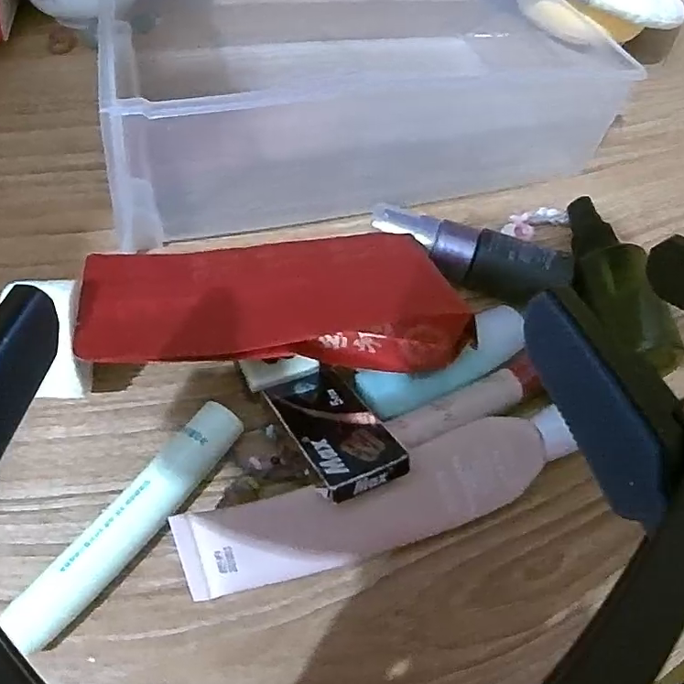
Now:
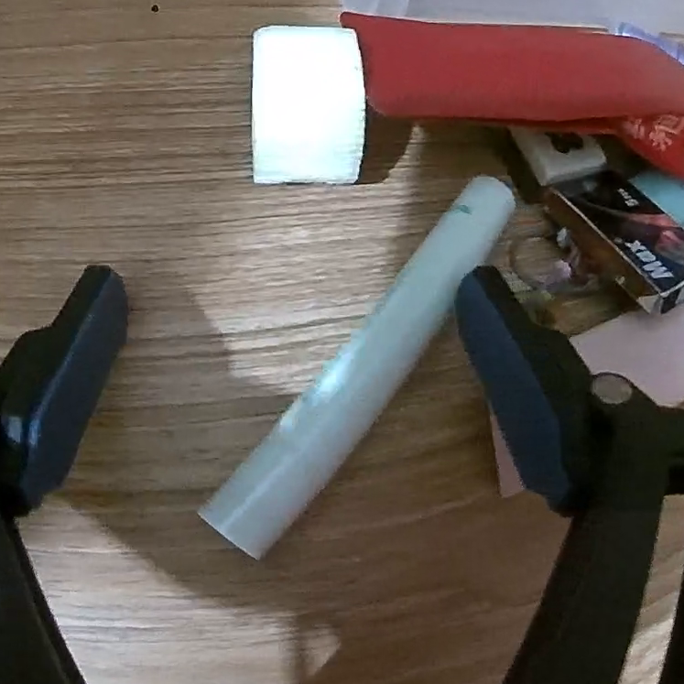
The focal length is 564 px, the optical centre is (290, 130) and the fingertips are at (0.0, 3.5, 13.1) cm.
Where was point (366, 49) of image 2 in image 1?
[86, 305]
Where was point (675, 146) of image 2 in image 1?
[386, 347]
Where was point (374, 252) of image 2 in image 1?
[113, 445]
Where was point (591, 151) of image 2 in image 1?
[300, 360]
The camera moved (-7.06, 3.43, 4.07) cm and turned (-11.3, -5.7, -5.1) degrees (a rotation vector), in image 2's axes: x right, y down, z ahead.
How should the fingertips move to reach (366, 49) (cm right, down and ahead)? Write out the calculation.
Same point in image 1: (86, 305)
Lens distortion: too large to triangulate
Estimated depth ≈ 14.9 cm
Right of the camera = (x − centre x) × depth ÷ focal length = (366 − 290) × 14.9 ÷ 564 = 2.0 cm
Down from the camera = (y − centre y) × depth ÷ focal length = (49 − 130) × 14.9 ÷ 564 = -2.1 cm
From the fingertips = (right, down, depth) − fingertips = (2.0, -2.1, 14.9) − (0.0, 3.5, 13.1) = (2.0, -5.6, 1.8) cm
Between the fingers? no
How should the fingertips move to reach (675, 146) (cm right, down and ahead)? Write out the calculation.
Same point in image 1: (386, 347)
Lens distortion: too large to triangulate
Estimated depth ≈ 13.8 cm
Right of the camera ≈ 11.3 cm
Down from the camera ≈ 0.5 cm
From the fingertips = (right, down, depth) − fingertips = (11.3, 0.5, 13.8) − (0.0, 3.5, 13.1) = (11.3, -3.0, 0.7) cm
Between the fingers? no
